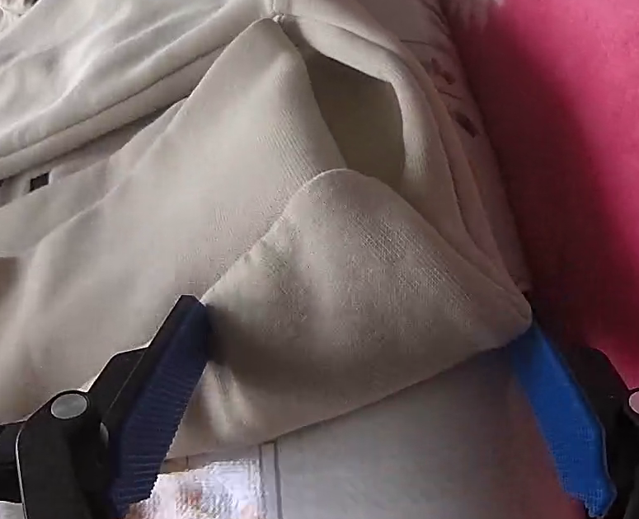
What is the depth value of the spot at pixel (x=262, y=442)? approx. 0.13 m
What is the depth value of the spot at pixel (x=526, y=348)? approx. 0.10 m
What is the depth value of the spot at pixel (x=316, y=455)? approx. 0.12 m
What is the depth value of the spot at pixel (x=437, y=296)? approx. 0.10 m
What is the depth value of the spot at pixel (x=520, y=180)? approx. 0.15 m
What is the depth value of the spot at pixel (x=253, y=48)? approx. 0.16 m
